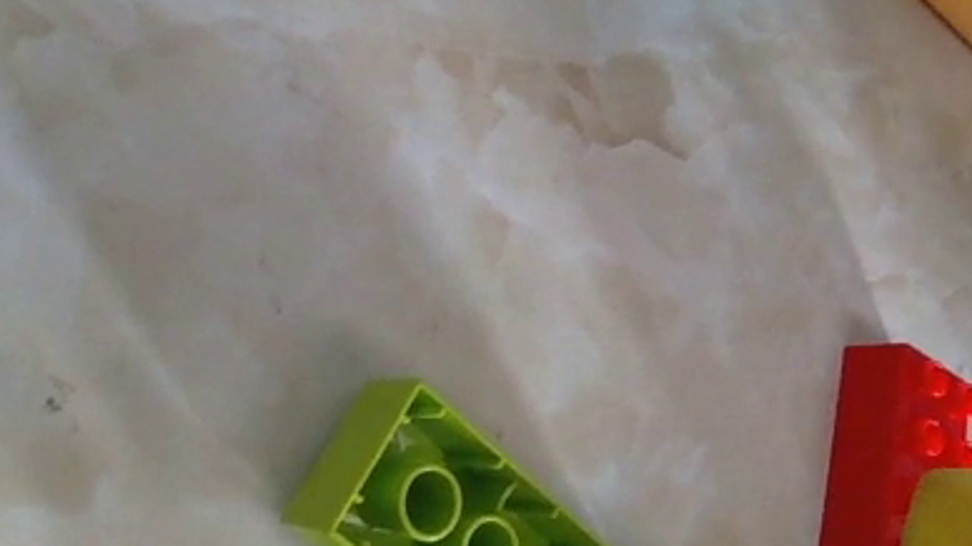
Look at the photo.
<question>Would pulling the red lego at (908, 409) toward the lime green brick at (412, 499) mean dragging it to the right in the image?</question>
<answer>no</answer>
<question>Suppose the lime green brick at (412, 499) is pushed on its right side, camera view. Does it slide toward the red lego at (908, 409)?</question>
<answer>no</answer>
